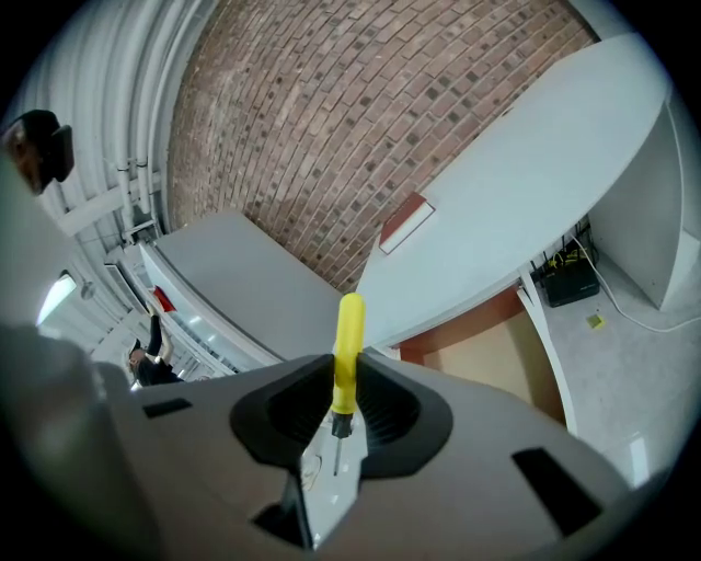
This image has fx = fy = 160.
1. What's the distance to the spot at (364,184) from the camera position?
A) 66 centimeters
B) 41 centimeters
A
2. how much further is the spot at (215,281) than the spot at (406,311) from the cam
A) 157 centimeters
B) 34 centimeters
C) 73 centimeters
B
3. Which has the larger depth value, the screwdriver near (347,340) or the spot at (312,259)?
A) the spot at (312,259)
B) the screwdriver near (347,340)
A
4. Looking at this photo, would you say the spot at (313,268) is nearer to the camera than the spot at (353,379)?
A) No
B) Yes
A
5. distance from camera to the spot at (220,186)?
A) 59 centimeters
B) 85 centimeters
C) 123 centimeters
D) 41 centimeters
B
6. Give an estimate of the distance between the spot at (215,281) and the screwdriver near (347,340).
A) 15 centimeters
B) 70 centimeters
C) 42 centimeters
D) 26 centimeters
B
